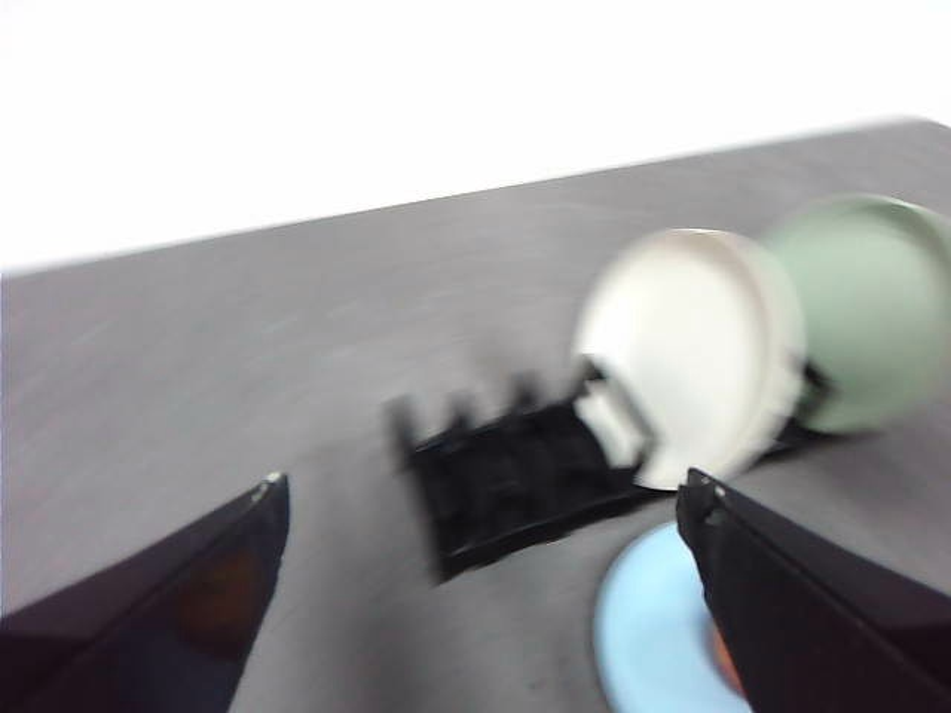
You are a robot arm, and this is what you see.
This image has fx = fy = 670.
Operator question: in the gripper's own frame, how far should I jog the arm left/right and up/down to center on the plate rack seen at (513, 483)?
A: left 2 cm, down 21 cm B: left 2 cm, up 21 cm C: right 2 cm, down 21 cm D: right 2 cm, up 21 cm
C
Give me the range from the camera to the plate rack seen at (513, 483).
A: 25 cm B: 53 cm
B
